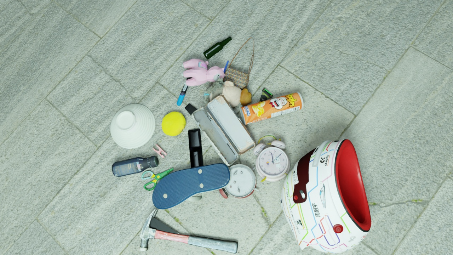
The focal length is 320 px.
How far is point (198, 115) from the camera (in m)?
1.193
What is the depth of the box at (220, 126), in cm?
109.0
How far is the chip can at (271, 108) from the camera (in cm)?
113.0
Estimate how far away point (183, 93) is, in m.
1.224
